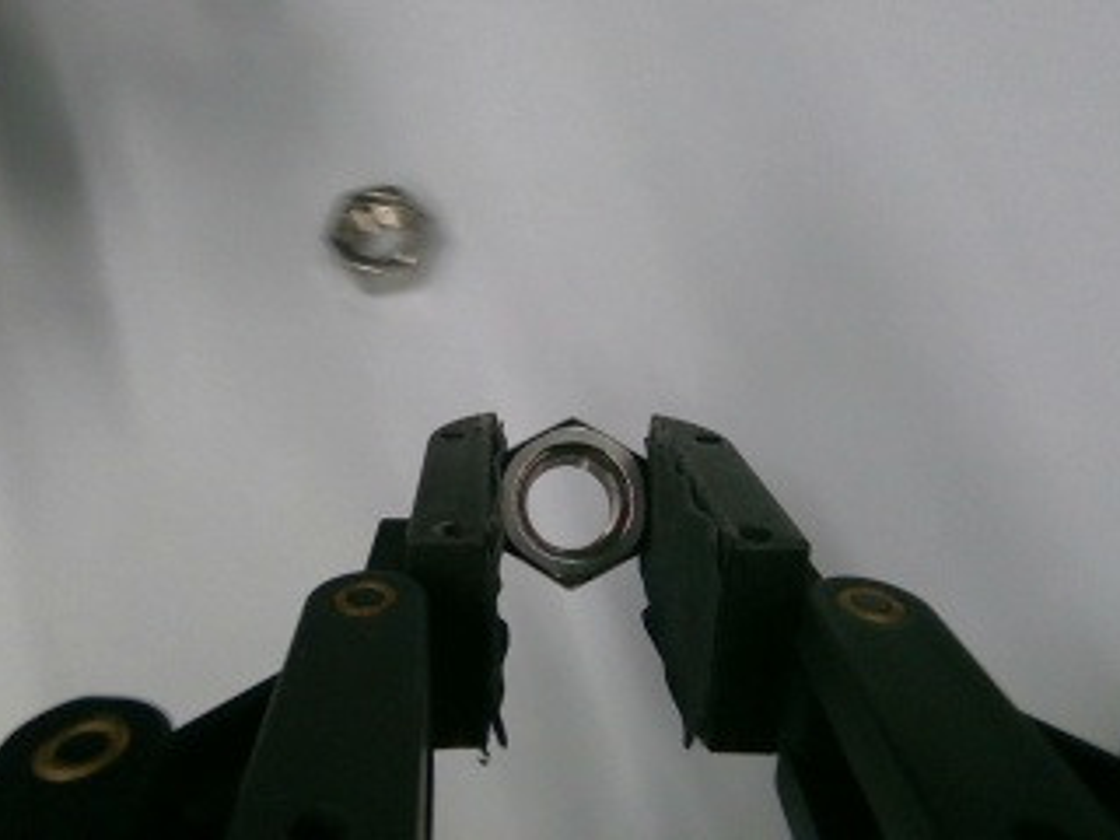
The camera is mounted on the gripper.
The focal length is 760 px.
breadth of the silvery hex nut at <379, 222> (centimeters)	2.2
